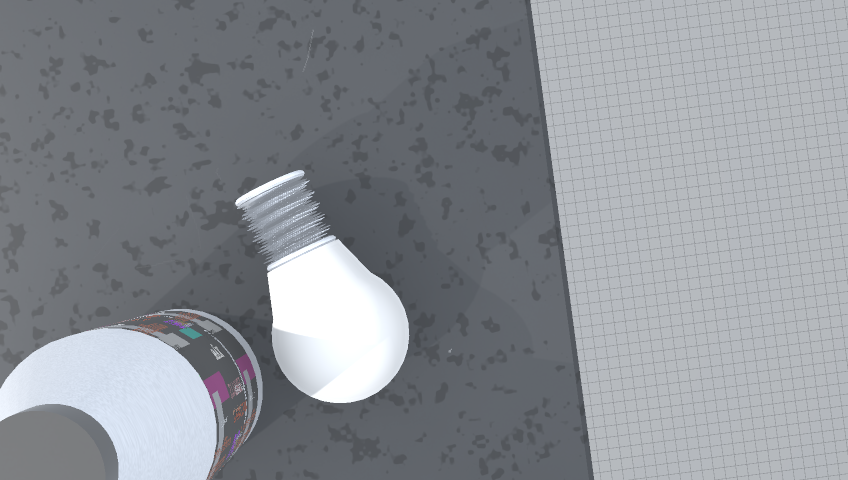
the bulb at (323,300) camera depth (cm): 44.4
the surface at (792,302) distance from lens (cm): 126.7
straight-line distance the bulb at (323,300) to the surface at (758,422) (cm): 90.1
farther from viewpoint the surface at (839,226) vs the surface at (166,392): surface at (839,226)
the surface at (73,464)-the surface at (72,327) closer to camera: surface at (73,464)
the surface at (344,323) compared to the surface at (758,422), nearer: surface at (344,323)
